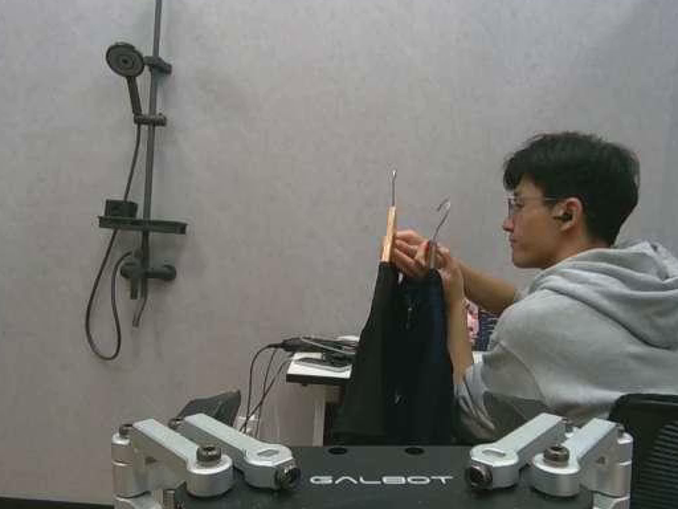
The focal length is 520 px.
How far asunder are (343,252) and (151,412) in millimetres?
908

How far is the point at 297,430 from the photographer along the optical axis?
6.059 feet

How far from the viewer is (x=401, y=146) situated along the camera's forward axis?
184.3cm

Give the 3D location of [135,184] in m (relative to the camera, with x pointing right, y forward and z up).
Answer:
(-0.717, 1.843, 0.245)

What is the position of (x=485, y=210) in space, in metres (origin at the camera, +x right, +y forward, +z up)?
(0.518, 1.847, 0.156)

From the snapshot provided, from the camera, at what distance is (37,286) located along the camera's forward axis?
1849mm

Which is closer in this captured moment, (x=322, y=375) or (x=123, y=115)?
(x=322, y=375)

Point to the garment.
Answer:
[404,353]

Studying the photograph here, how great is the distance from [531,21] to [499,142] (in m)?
0.427

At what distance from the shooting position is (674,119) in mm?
1811

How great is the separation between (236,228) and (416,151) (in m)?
0.689

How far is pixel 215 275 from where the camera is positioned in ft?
6.067

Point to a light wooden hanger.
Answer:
[388,235]

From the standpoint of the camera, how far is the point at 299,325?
6.079 ft

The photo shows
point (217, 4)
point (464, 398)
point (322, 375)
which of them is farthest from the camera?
point (217, 4)

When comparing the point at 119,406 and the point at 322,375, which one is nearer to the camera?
the point at 322,375

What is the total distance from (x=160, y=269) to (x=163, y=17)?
0.875 metres

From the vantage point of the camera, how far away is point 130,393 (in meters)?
1.855

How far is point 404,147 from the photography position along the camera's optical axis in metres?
1.843
